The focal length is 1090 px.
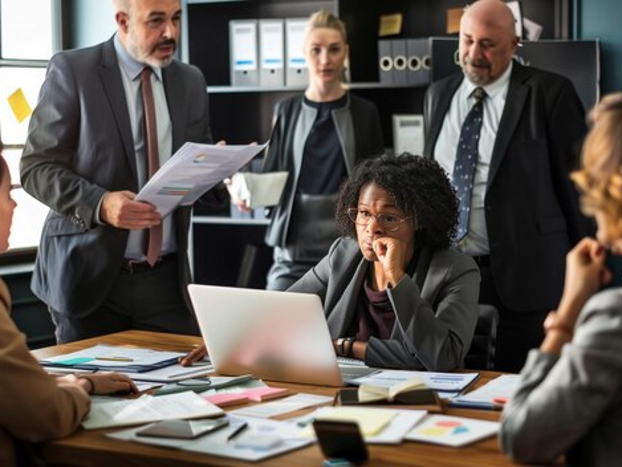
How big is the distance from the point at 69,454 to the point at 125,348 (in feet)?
2.92

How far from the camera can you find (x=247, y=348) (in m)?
2.50

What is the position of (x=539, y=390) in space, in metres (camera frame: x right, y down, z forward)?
(0.34, 0.23, 1.62)

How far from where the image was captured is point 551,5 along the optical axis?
4787 mm

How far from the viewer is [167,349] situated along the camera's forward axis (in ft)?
9.40

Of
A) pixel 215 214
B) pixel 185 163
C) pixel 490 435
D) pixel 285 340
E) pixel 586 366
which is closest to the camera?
pixel 586 366

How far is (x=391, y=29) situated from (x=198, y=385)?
3060 millimetres

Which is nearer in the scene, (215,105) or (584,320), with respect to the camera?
(584,320)

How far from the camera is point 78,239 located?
11.0 ft

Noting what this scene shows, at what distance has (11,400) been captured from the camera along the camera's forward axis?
6.35ft

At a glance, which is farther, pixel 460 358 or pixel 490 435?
pixel 460 358

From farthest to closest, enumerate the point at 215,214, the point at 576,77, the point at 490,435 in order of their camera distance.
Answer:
1. the point at 215,214
2. the point at 576,77
3. the point at 490,435

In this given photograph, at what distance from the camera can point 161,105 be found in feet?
11.6

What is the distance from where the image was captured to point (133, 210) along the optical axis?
3.11m

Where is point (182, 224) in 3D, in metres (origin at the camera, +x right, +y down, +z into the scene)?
(-0.41, -0.03, 3.46)

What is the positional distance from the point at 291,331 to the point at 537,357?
0.81 metres

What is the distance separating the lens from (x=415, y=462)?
179cm

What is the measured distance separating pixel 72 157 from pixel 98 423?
1.47 metres

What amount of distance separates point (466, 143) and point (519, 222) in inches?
13.4

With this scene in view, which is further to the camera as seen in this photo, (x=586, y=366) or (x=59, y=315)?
(x=59, y=315)

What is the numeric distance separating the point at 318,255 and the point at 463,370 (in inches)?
80.8

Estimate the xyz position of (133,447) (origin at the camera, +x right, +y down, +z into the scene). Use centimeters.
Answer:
(-31, 38, 194)

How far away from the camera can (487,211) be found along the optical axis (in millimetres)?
3761
